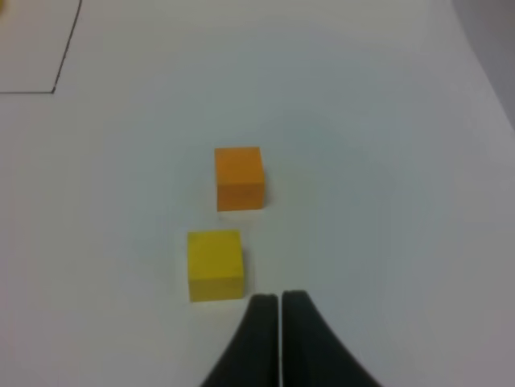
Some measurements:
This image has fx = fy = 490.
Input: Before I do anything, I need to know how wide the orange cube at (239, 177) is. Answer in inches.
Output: 1.6 inches.
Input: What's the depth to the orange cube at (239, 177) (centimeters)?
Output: 41.0 centimeters.
